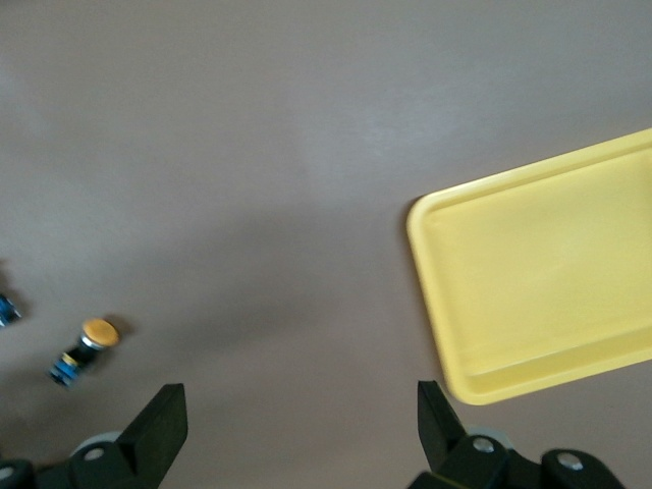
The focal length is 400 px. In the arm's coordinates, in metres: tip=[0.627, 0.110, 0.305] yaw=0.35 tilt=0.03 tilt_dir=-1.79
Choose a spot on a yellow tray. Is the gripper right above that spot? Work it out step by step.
Yellow tray: at (540, 285)
Spot straight below the gripper: (321, 259)
Offset right in the picture ≈ 0.267 m
Offset up in the picture ≈ -0.036 m
Picture right, in the arm's axes = (cos(yaw), sin(yaw)) = (cos(0.35), sin(0.35)) = (0.939, 0.343)
Picture up, in the arm's axes = (-sin(yaw), cos(yaw)) = (-0.343, 0.939)
Move = offset right * picture right + offset up * picture up = 0.267 * (0.939, 0.343) + (-0.036) * (-0.343, 0.939) = (0.263, 0.058) m
New position = tip + move = (0.627, 0.110) + (0.263, 0.058) = (0.890, 0.168) m
Distance to move = sqrt(0.263^2 + 0.058^2) = 0.269 m
Lined up (within 0.02 m)? 0.269 >= 0.02, so no
